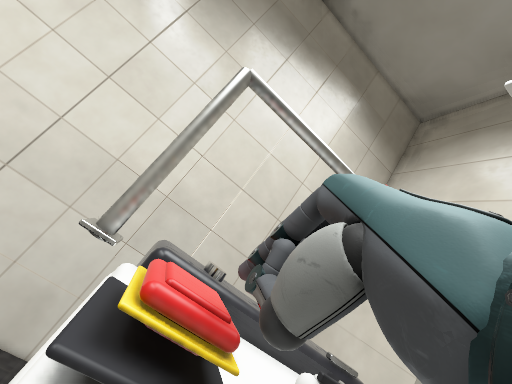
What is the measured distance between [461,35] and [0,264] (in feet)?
8.846

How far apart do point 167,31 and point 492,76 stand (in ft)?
6.646

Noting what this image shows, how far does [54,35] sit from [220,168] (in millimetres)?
1003

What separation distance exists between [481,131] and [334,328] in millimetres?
1531

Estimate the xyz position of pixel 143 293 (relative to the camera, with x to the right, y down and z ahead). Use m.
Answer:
(-0.064, 0.058, 0.129)

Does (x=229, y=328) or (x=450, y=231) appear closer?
(x=450, y=231)

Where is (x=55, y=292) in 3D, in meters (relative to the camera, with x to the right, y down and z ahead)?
(-0.906, 0.454, 1.031)

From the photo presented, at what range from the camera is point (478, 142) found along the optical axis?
1407 mm

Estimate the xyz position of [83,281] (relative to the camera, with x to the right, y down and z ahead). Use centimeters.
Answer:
(-80.9, 42.0, 107.0)

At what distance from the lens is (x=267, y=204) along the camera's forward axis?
1428mm

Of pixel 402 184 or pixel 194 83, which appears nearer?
pixel 194 83

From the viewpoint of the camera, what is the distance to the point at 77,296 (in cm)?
105.8

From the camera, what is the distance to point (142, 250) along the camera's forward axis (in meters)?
1.165

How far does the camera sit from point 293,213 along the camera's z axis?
144mm

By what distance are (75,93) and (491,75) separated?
7.951 feet

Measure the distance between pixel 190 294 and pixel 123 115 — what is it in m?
1.295

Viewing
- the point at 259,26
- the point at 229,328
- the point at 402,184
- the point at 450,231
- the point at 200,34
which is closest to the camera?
the point at 450,231

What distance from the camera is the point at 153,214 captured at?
47.01 inches

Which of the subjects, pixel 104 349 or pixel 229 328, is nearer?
pixel 104 349

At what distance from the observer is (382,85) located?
1.858 m

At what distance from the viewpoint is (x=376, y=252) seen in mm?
66

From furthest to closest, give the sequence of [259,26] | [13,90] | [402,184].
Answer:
[402,184] → [259,26] → [13,90]

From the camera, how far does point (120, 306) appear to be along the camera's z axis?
119 mm
